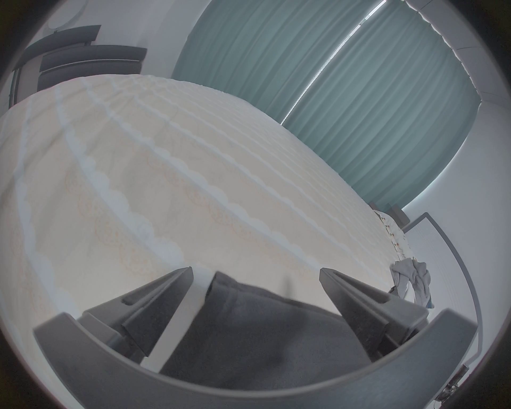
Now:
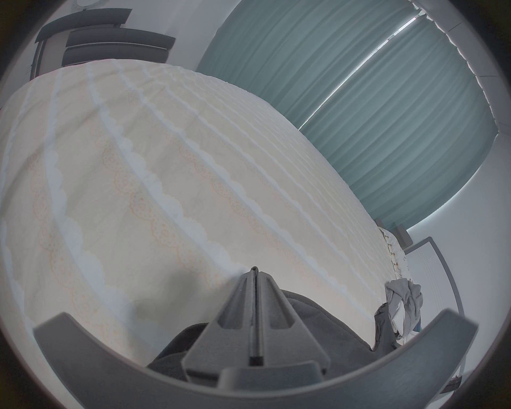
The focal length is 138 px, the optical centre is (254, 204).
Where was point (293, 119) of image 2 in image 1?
[274, 114]
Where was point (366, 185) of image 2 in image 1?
[355, 171]
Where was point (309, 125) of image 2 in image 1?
[292, 118]
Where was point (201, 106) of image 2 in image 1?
[172, 112]
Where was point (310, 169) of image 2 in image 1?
[298, 162]
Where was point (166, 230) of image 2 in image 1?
[136, 255]
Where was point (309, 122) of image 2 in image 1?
[291, 115]
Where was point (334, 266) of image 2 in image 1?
[336, 261]
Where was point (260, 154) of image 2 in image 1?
[240, 153]
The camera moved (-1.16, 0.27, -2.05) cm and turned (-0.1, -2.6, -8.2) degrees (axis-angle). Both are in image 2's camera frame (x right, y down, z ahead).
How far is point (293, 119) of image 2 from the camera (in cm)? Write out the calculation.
Same point in image 1: (274, 114)
Lens distortion: too large to triangulate
Depth by eye: about 117.2 cm
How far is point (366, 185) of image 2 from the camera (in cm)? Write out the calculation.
Same point in image 1: (355, 171)
Lens distortion: too large to triangulate
Depth by eye: about 112.7 cm
